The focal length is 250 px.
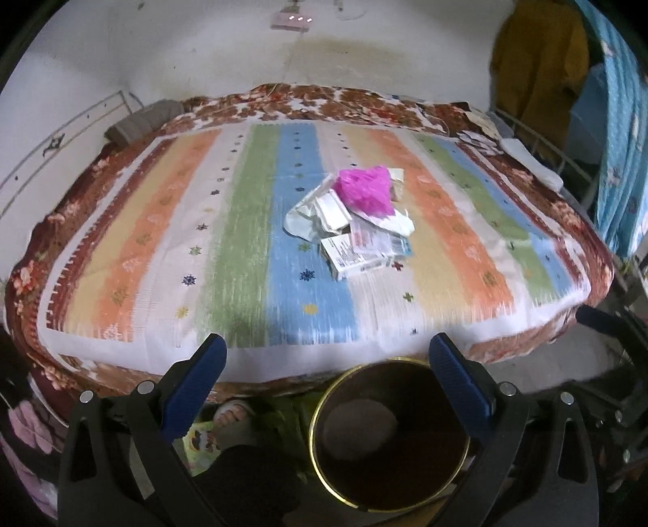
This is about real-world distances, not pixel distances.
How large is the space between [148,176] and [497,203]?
3.355 ft

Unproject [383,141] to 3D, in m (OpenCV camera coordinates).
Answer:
(0.191, -0.434, 0.761)

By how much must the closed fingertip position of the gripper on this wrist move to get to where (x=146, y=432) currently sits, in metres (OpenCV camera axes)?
(-0.051, 0.012, -0.086)

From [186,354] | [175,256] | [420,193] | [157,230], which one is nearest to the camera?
[186,354]

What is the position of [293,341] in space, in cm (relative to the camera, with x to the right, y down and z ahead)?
(-4.4, 9.4, 30.7)

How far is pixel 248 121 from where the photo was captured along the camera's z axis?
0.813m

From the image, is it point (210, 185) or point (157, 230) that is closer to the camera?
point (157, 230)

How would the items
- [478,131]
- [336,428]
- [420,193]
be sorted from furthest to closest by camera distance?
1. [478,131]
2. [420,193]
3. [336,428]

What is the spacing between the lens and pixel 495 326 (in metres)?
0.358

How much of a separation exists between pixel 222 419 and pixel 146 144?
1.004 meters

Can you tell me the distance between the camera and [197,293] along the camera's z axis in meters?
0.334

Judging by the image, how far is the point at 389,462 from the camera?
391 mm

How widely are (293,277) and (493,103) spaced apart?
160.2cm

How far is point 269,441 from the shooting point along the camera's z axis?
16.74 inches

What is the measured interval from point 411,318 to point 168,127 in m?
1.167

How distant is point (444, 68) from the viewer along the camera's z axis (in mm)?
911

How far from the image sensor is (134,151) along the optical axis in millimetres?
663

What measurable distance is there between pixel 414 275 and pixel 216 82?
1302 millimetres

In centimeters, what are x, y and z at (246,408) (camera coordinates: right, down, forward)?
(-18.2, 31.6, 47.5)

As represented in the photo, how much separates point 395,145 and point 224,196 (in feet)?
1.935

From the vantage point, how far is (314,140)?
705mm

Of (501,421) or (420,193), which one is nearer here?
(501,421)

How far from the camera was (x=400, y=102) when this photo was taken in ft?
3.291

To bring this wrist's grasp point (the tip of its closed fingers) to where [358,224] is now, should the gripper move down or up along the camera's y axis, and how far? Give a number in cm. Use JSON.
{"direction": "up", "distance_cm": 10.5}

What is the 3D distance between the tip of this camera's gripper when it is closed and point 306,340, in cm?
19.0

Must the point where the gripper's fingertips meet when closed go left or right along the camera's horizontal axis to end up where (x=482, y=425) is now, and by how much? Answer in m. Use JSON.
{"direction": "right", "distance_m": 0.050}

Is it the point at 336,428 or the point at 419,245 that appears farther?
the point at 336,428
